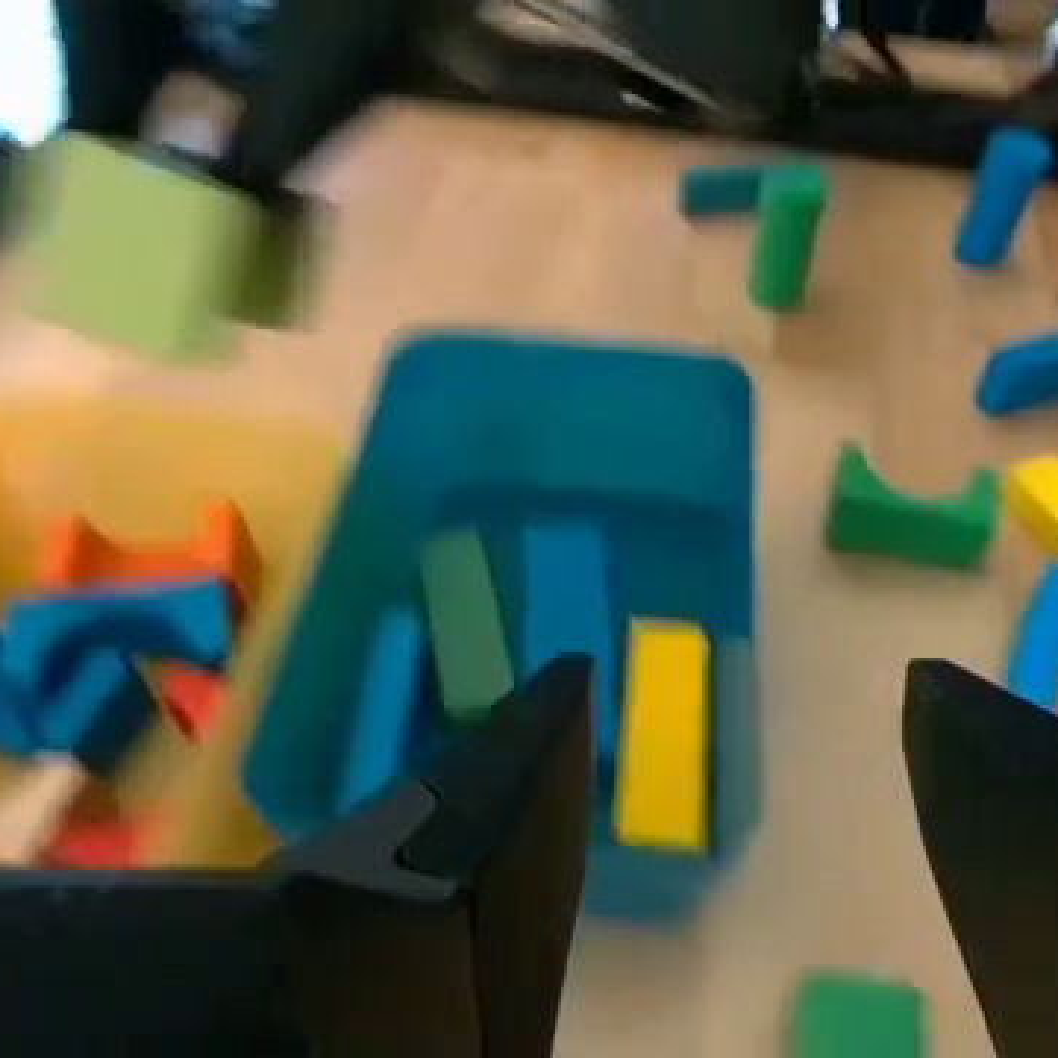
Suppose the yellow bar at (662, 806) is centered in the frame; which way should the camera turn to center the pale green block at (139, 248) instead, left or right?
left
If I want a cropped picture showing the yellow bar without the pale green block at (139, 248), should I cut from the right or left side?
left
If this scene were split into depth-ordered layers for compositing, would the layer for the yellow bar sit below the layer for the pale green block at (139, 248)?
yes
